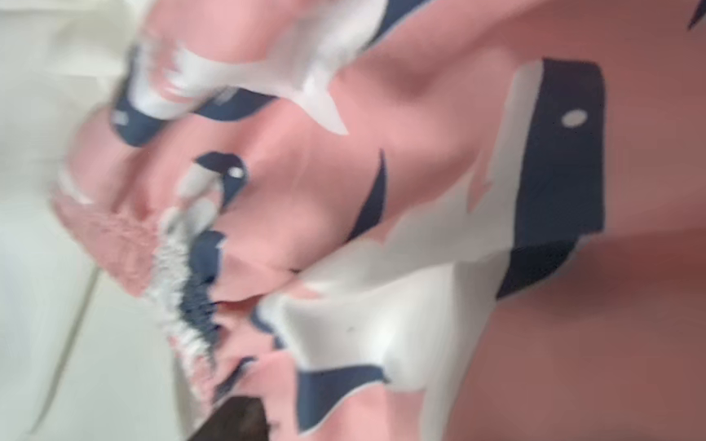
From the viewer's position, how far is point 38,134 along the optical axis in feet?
0.90

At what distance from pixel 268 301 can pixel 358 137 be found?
0.05 metres

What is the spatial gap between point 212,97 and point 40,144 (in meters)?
0.14

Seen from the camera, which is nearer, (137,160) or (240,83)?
(240,83)

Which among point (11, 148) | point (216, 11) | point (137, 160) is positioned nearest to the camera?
point (216, 11)

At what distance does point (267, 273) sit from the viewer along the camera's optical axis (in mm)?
181

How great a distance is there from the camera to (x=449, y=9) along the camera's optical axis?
12.9 centimetres

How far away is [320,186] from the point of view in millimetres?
165

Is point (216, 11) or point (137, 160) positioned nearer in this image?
point (216, 11)

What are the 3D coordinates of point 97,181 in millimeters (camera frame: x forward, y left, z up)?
(213, 88, 15)

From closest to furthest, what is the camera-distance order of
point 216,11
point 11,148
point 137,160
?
point 216,11, point 137,160, point 11,148

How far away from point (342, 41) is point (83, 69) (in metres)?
0.15

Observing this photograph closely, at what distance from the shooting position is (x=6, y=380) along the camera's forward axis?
1.141 feet

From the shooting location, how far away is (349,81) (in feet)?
0.50

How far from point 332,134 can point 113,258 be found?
106 mm

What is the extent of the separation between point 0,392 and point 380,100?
0.30 m

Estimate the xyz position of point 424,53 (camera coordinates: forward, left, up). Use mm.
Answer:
(135, -19, 40)

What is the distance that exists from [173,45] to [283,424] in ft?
0.34

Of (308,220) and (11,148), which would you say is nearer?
(308,220)

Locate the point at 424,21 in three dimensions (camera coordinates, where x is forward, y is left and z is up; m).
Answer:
(0.133, -0.018, 0.047)

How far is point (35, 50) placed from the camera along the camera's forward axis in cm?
25.8

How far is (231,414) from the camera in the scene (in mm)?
99

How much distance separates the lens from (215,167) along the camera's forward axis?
19.3 centimetres
